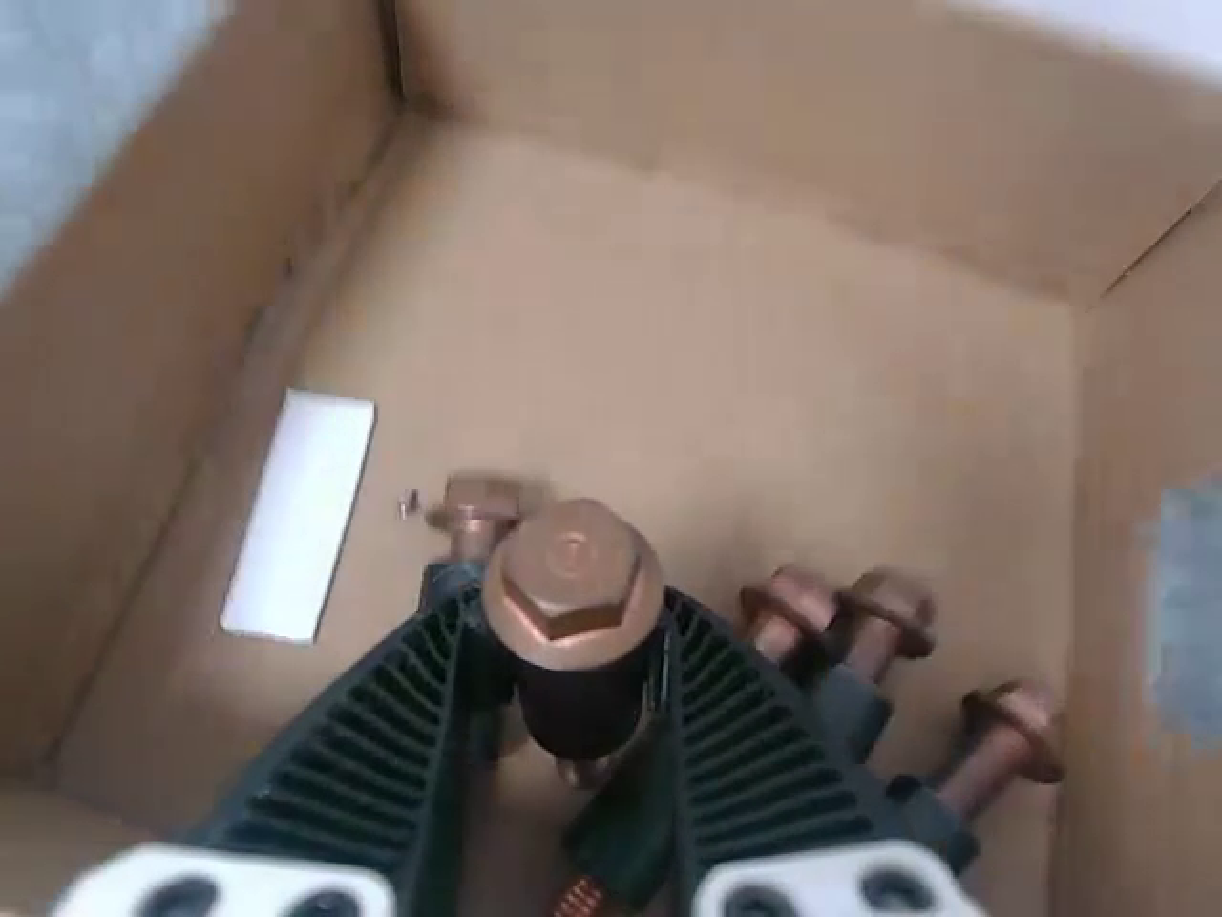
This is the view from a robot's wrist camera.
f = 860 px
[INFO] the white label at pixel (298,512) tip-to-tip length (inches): 2.1
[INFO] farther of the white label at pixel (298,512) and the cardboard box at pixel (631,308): cardboard box
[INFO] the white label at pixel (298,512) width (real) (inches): 0.8
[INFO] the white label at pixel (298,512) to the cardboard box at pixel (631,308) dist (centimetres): 8.9
